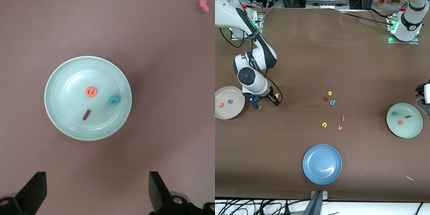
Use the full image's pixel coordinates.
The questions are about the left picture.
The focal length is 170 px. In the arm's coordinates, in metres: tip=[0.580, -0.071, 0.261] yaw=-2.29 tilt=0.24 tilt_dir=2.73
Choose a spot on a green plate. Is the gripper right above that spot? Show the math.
Green plate: pixel (65, 123)
Going straight down, the gripper lands at: (96, 101)
Error right in the image ≈ -0.078 m
Error up in the image ≈ -0.049 m
Image right, in the arm's axes = (cos(yaw), sin(yaw)) = (cos(-2.29), sin(-2.29)) = (-0.659, -0.752)
Image up, in the arm's axes = (-sin(yaw), cos(yaw)) = (0.752, -0.659)
Move = error right * image right + error up * image up = -0.078 * (-0.659, -0.752) + (-0.049) * (0.752, -0.659) = (0.015, 0.091) m
Goal = tip + move = (0.580, -0.071) + (0.015, 0.091) = (0.595, 0.020) m
Length of the move = sqrt(0.015^2 + 0.091^2) = 0.092 m
Lined up (within 0.02 m)? 0.092 >= 0.02, so no
